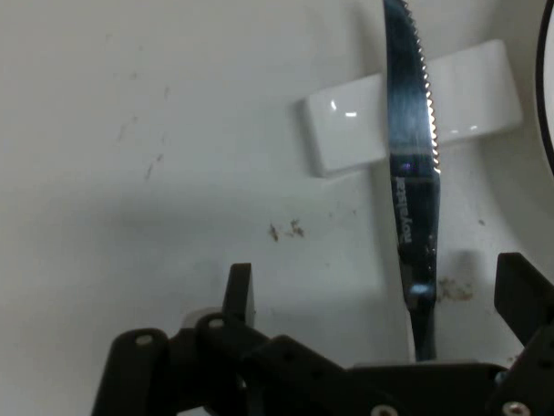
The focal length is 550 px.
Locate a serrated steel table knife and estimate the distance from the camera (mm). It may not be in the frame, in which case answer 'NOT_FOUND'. 410,175, 200 mm
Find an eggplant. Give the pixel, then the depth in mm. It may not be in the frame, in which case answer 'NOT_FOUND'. NOT_FOUND
